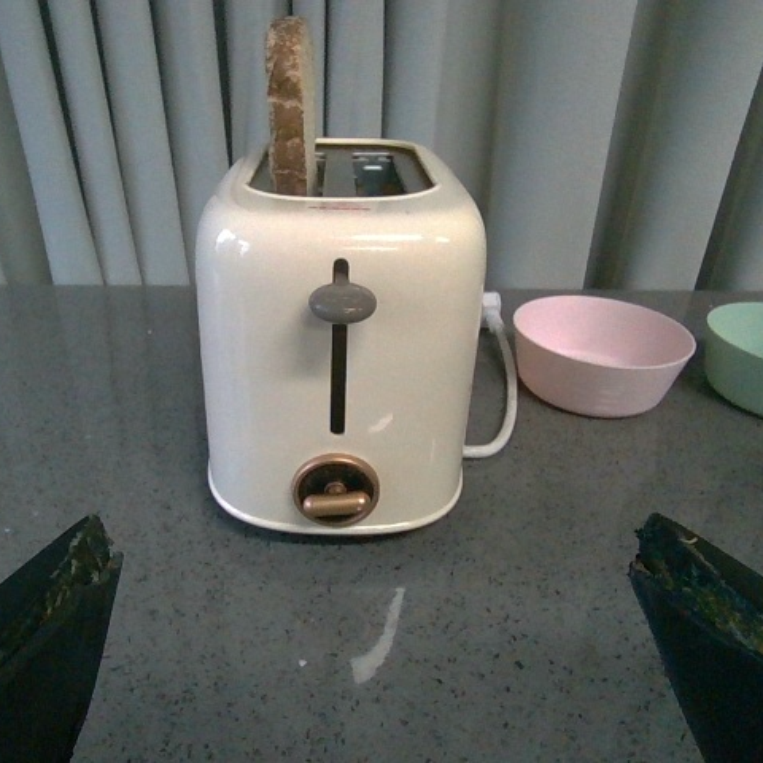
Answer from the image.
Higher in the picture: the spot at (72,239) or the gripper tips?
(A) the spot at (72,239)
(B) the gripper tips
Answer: (A) the spot at (72,239)
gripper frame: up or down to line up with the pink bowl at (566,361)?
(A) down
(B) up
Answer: (A) down
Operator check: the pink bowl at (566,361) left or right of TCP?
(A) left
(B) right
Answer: (B) right
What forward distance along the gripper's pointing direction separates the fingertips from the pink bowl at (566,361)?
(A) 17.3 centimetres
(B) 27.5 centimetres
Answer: (B) 27.5 centimetres
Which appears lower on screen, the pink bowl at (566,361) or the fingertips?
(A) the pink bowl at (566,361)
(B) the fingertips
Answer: (B) the fingertips
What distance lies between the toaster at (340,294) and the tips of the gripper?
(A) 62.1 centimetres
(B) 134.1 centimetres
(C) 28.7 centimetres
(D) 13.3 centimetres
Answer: (D) 13.3 centimetres
